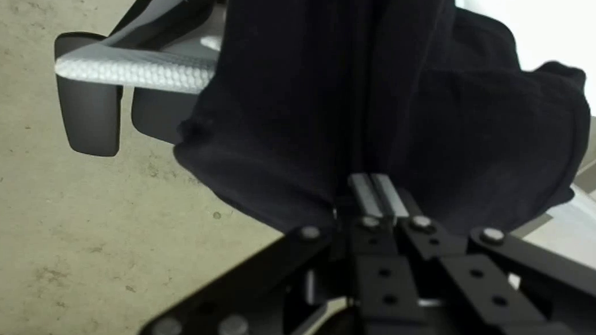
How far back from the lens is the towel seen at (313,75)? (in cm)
17.4 cm
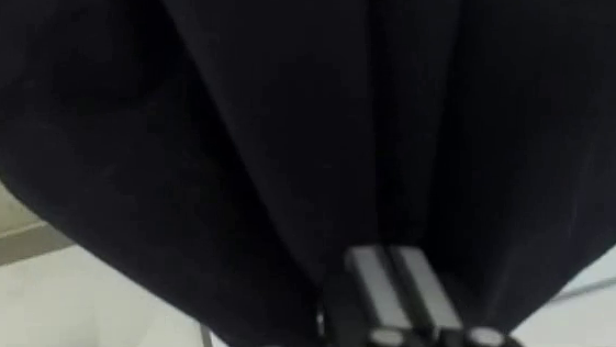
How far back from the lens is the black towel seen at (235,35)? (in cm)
17.1 cm
